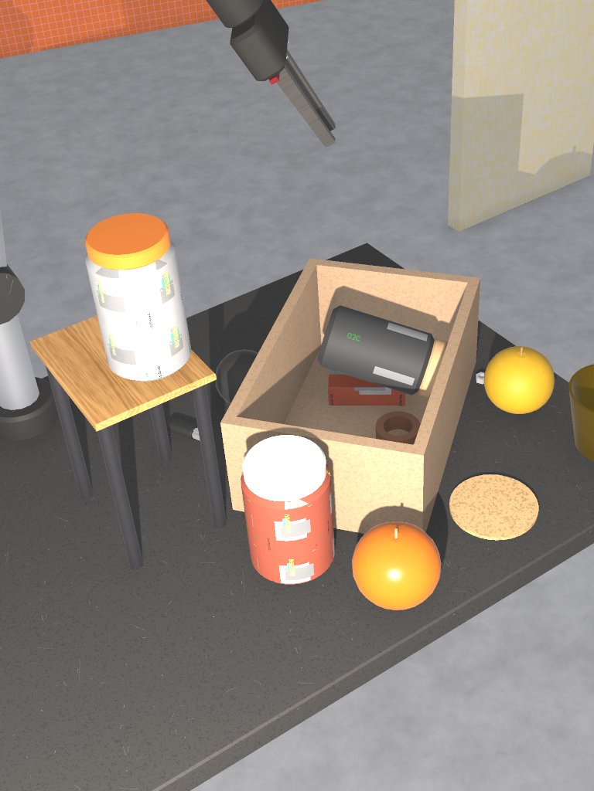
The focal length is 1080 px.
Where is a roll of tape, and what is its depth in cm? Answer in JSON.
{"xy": [397, 423], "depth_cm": 119.7}
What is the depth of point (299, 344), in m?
1.235
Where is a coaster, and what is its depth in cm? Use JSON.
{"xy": [493, 507], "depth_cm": 110.0}
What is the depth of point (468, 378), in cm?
124.1
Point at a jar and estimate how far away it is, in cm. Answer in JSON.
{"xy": [138, 296], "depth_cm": 91.0}
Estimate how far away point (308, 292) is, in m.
1.238
